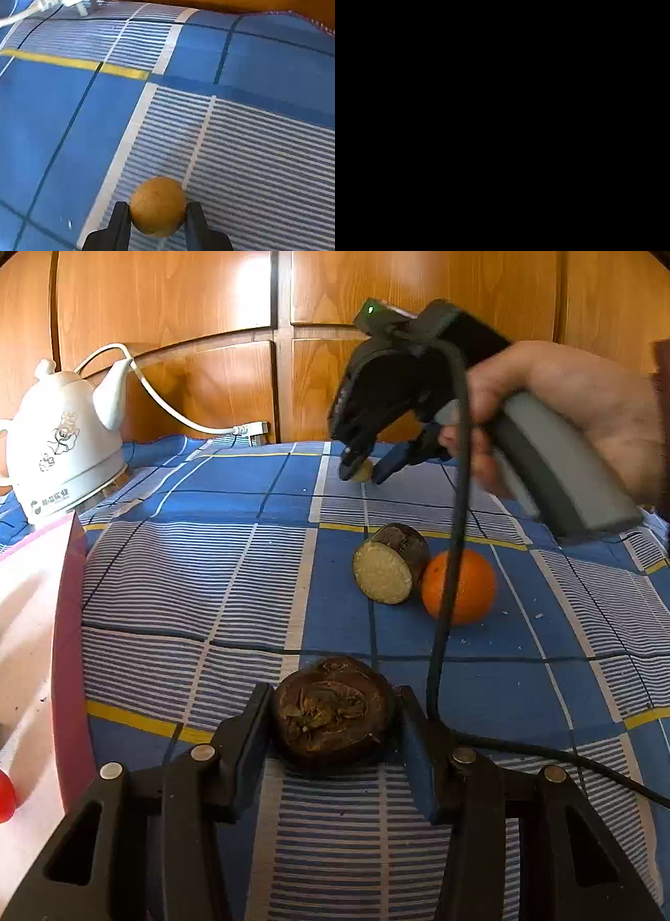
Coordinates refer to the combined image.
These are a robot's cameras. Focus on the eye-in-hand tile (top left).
> How wide should I open the fingers to get around the small tan round fruit at (158,204)?
25 mm
> Tell me how far into the scene the small tan round fruit at (158,204) sits, measured from the camera.
1) 110 mm 2) 176 mm
1)
